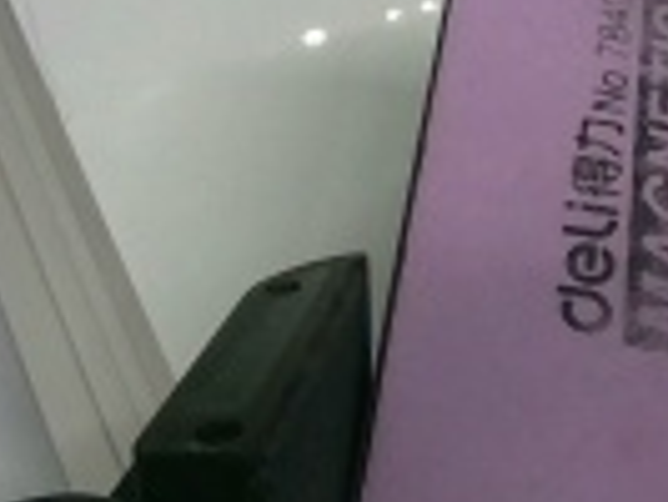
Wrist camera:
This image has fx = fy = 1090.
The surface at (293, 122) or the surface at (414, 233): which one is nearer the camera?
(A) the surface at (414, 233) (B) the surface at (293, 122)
A
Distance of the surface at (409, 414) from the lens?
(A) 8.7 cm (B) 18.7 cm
A
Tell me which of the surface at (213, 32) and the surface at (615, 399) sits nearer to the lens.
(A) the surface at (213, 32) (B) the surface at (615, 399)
B
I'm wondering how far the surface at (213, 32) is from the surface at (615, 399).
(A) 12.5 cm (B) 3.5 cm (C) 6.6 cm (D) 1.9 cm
A
